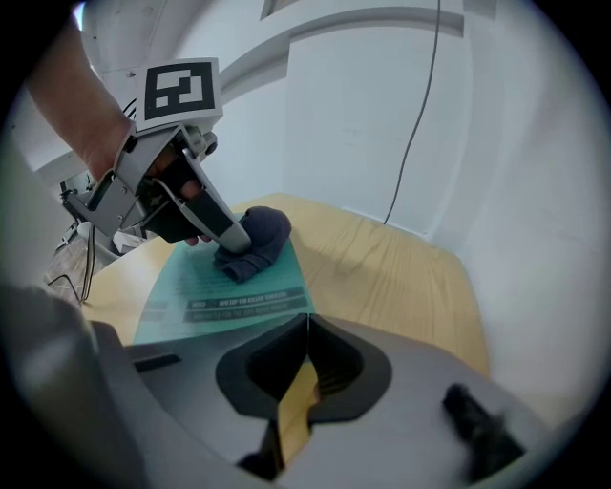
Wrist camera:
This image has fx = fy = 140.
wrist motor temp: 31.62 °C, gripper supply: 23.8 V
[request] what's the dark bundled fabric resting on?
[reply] It's resting on the teal printed sheet or book on the table.
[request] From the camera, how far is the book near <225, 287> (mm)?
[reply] That's 129 mm.
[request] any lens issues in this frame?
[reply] Fisheye distortion, dark vignetted corners
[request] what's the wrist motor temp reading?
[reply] The wrist motor temp reads 31.62 °C.
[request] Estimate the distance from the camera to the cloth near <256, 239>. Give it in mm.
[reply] Estimated at 151 mm.
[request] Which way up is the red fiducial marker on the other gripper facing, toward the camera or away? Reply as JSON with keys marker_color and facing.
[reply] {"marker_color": "black and white, not red", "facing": "toward the camera"}
